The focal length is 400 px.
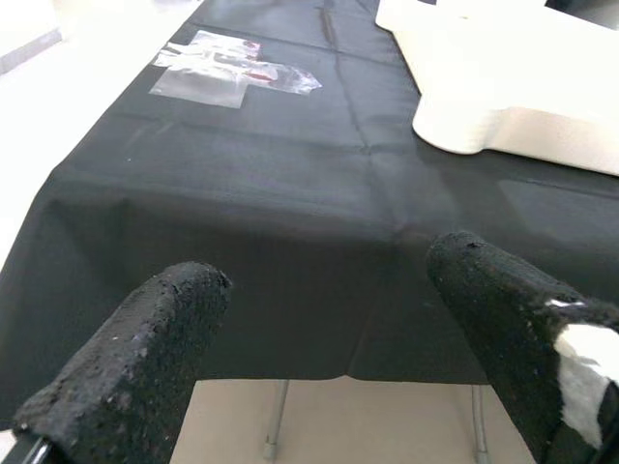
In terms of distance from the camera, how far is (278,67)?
1.067 ft

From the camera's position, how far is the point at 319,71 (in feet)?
1.108

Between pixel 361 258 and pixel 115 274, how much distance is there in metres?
0.119

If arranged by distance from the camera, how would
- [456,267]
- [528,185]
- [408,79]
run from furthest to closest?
[408,79]
[528,185]
[456,267]

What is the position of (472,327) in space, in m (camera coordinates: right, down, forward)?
(0.035, 0.020, 0.084)

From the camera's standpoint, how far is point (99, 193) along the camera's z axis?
0.563 ft

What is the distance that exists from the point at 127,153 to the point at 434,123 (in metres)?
0.189

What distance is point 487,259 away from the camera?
82 mm

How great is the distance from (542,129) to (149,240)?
0.834 ft

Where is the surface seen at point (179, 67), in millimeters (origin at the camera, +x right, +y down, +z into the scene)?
(-96, -124, 282)

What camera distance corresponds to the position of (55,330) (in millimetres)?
190

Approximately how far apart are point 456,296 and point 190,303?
0.195 ft

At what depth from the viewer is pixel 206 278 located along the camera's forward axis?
0.091 m

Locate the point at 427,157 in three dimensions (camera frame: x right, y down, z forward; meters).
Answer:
(0.078, -0.053, 0.256)

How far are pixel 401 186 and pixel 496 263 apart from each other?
15.0 cm

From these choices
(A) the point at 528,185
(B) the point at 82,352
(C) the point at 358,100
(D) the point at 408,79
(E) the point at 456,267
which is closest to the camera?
(B) the point at 82,352

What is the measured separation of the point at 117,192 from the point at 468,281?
0.503ft

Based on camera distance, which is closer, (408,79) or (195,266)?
(195,266)

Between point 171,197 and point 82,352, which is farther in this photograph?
point 171,197

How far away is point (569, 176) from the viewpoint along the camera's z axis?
10.90 inches

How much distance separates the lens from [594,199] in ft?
0.853

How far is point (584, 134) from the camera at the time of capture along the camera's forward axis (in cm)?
26.6

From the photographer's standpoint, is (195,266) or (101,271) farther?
(101,271)
